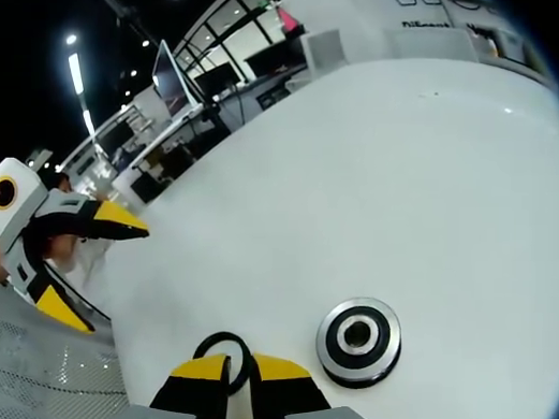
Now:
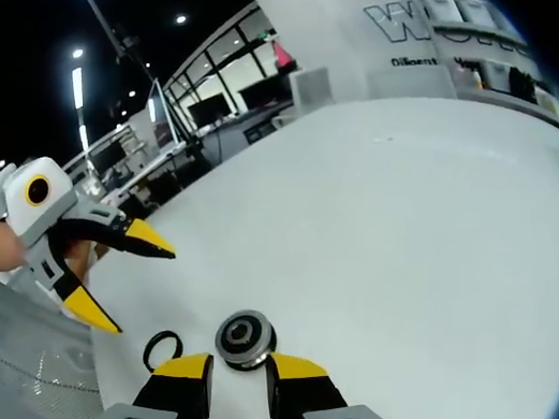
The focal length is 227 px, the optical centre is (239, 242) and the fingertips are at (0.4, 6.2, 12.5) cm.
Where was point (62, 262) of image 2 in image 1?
[39, 262]
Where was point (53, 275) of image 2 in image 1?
[26, 278]
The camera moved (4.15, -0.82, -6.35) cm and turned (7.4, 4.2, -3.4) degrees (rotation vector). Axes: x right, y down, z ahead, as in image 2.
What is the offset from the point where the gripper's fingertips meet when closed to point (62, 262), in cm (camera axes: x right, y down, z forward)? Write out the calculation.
In image 1: (39, 262)
Lens distortion: too large to triangulate
Depth by eye ~ 15.2 cm
Right of the camera ~ -15.3 cm
Down from the camera ~ 1.8 cm
Offset = (right, down, depth) - fingertips = (-15.3, 1.8, 15.2) - (0.4, 6.2, 12.5) = (-15.7, -4.4, 2.7) cm
Is that point where the fingertips would close? no
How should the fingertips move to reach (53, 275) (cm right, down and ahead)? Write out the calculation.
In image 1: (26, 278)
Lens distortion: too large to triangulate
Depth by eye ~ 13.8 cm
Right of the camera ~ -15.3 cm
Down from the camera ~ 2.7 cm
Offset = (right, down, depth) - fingertips = (-15.3, 2.7, 13.8) - (0.4, 6.2, 12.5) = (-15.7, -3.5, 1.3) cm
Is that point where the fingertips would close? no
